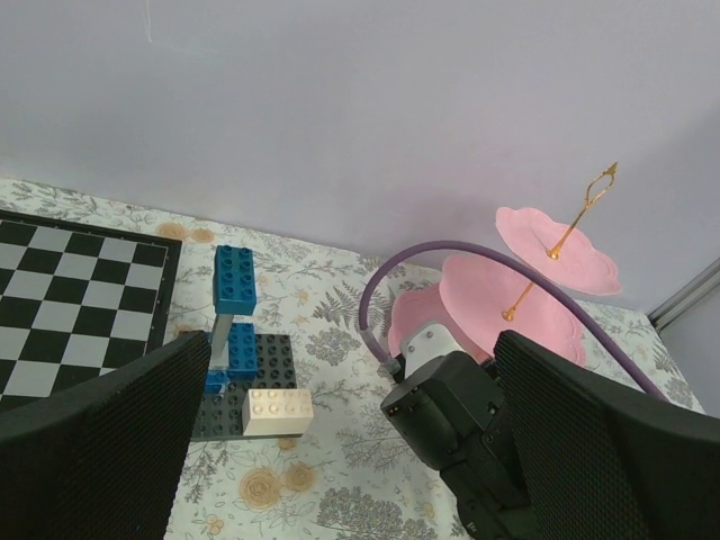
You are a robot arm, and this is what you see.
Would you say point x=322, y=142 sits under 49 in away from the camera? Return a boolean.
True
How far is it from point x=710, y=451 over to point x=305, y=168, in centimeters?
They're about 61.2 cm apart.
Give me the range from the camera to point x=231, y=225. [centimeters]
Approximately 69.5 cm.
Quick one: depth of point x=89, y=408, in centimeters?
Depth: 8.3 cm.
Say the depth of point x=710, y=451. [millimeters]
That's 60 mm.
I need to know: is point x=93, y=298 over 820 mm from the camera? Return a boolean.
False
